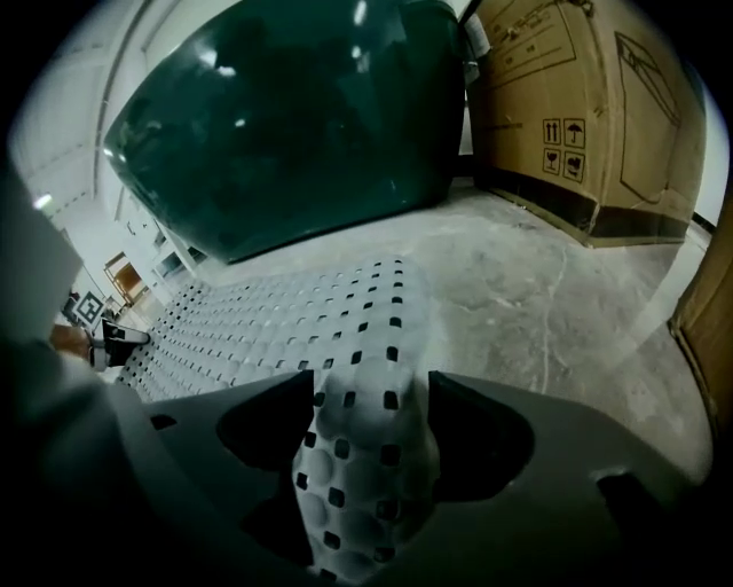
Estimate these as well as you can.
distance from camera to the spot at pixel (284, 210) = 13.6 inches
the spot at pixel (346, 291) to the spot at pixel (512, 374) depth separation = 4.3 inches
the spot at pixel (449, 295) z distance from camera = 6.6 inches
